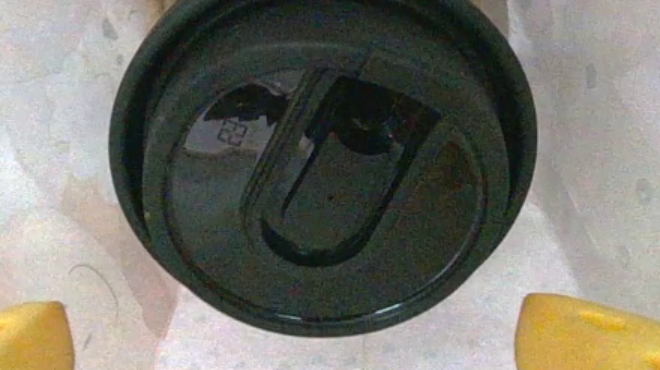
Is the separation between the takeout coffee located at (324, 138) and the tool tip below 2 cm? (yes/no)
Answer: No.
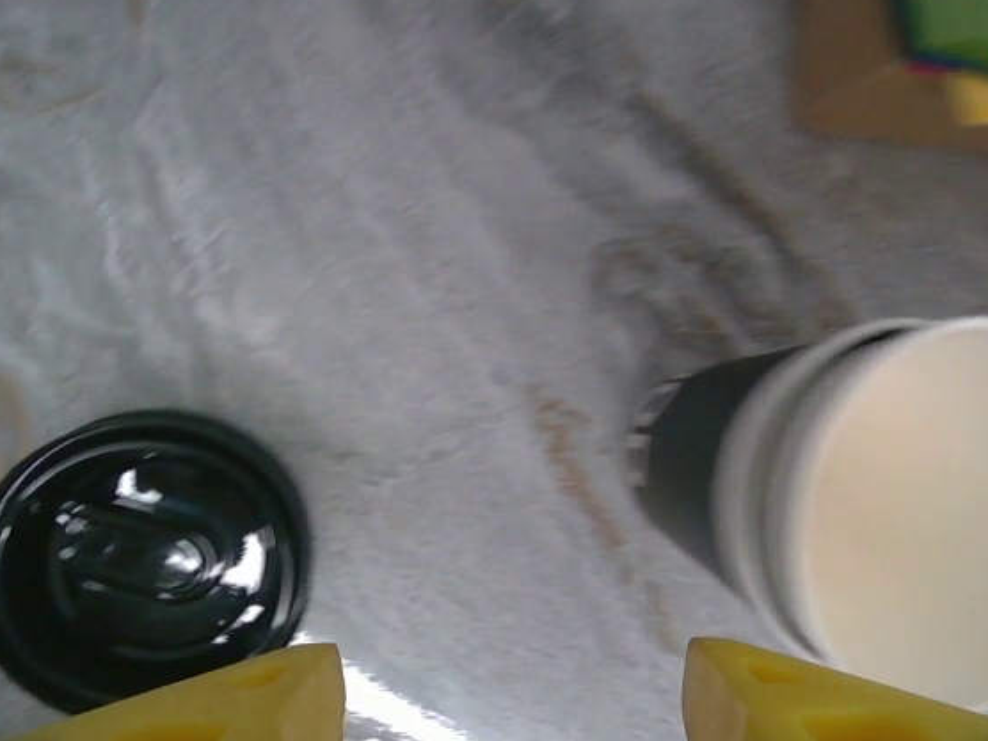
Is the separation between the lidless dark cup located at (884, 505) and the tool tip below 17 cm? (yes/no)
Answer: Yes.
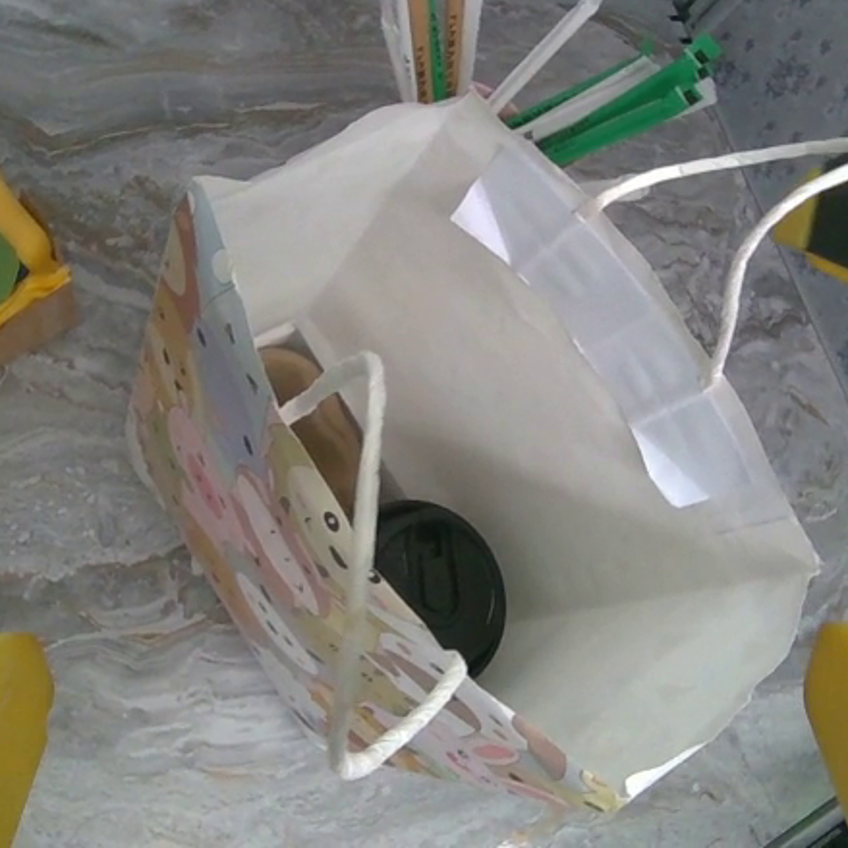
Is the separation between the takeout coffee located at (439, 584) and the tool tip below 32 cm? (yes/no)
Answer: Yes.
